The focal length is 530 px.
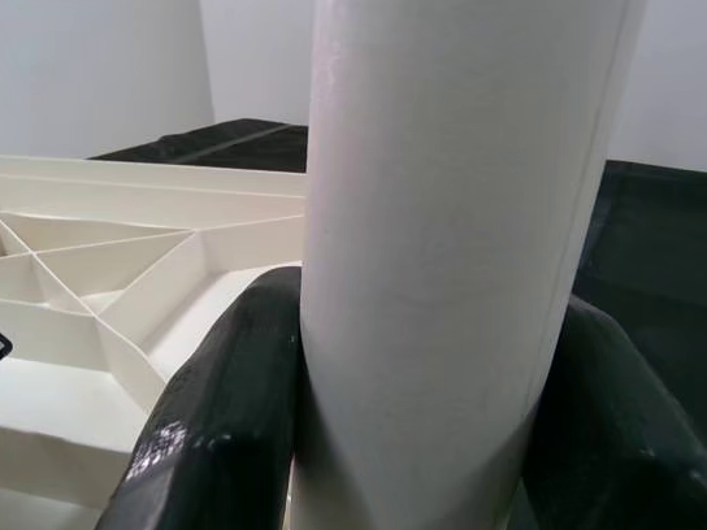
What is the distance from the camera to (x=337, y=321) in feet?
0.205

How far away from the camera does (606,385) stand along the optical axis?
6.0 centimetres

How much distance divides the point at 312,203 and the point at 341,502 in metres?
0.040

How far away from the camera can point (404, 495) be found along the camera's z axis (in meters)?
0.067

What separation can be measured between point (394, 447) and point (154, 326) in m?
0.275

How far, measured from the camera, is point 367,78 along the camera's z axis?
5.4 cm

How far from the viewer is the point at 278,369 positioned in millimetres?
62

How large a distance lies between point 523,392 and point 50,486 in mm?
224

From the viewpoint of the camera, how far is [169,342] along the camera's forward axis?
0.298 metres

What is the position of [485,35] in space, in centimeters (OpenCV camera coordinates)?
(1.3, -2.2, 5.0)

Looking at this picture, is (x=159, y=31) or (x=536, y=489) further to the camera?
(x=159, y=31)

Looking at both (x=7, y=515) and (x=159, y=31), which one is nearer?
(x=7, y=515)

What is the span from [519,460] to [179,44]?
902mm

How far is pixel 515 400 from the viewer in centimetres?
6.4

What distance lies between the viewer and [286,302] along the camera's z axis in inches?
2.83

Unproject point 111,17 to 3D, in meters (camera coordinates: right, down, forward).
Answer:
(-0.376, -0.384, 0.796)

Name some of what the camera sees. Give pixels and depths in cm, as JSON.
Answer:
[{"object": "tube", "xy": [452, 222], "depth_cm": 5.5}]

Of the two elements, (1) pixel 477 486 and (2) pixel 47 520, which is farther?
(2) pixel 47 520
